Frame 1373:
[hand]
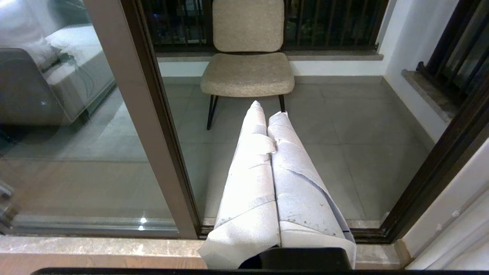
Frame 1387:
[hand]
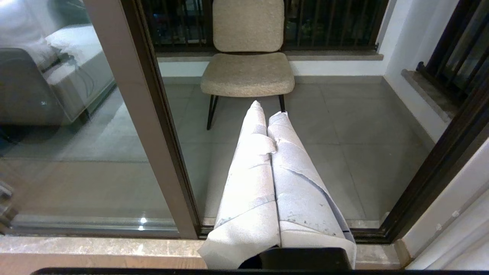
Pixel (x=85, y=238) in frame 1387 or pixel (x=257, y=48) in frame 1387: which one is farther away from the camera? Pixel (x=257, y=48) in frame 1387
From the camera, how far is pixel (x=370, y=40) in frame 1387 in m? Around 2.12 meters
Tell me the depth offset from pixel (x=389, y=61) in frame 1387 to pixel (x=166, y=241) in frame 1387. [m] Around -0.89 meters
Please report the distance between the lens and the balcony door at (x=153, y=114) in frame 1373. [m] Around 0.70 meters
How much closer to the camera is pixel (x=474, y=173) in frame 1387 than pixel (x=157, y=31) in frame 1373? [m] 1.48 meters
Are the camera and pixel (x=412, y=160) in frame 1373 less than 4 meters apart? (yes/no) Yes
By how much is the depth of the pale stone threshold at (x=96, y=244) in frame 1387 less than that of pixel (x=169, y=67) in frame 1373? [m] 1.08 meters
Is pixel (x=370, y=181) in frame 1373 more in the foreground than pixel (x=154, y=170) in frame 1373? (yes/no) No
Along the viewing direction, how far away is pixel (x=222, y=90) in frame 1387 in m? Around 1.61 meters
